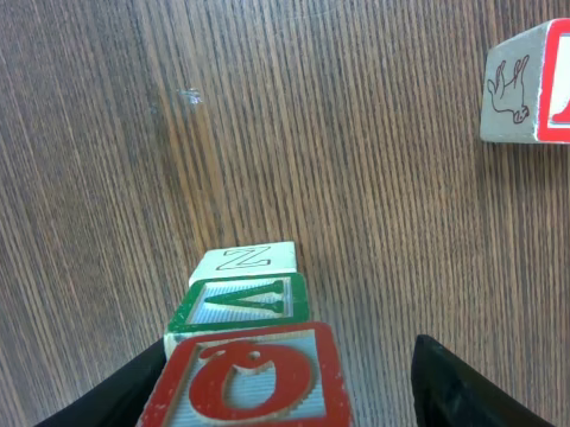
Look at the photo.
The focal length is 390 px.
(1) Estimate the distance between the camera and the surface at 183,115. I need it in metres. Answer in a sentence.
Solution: The surface at 183,115 has a depth from the camera of 0.129 m.
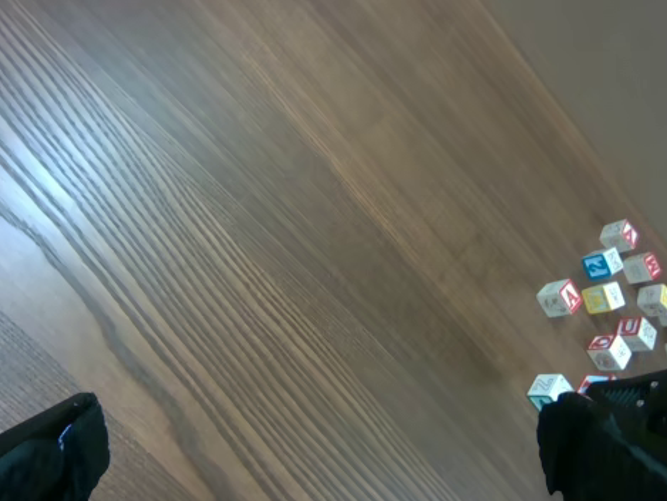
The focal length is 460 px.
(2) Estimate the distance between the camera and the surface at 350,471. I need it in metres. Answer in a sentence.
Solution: The surface at 350,471 has a depth from the camera of 0.367 m.
